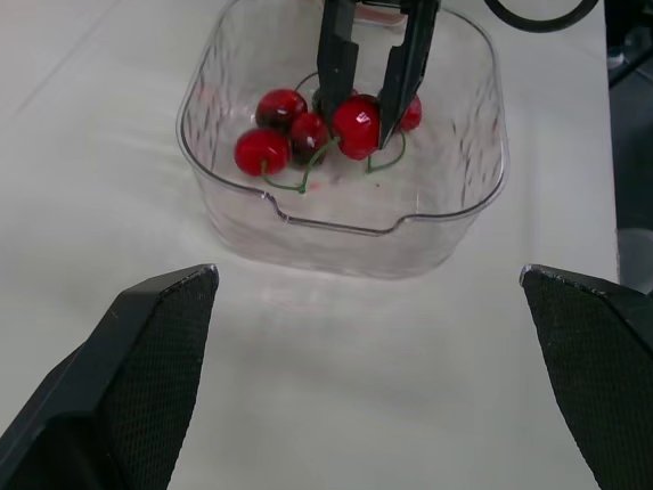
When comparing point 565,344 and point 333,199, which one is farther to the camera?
point 333,199

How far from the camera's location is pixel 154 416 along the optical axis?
0.222 feet

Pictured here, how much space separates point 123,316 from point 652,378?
0.078 meters

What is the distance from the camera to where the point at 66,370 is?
0.198 feet

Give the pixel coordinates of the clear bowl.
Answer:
[341,239]

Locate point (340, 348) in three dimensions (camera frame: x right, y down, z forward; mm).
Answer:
(7, 53, 230)

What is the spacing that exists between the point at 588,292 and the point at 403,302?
0.561 feet

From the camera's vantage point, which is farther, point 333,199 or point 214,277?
point 333,199

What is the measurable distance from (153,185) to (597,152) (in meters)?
0.304

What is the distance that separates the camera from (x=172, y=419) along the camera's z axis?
74mm

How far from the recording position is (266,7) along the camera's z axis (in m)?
0.257

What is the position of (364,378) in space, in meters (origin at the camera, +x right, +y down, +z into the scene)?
(0.019, 0.067, 0.223)

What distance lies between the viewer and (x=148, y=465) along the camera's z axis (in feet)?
0.218

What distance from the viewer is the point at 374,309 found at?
0.243m

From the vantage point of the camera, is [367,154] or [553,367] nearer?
[553,367]

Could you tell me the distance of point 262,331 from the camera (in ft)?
0.758

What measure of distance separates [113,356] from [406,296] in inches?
7.93

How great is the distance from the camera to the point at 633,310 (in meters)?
0.070
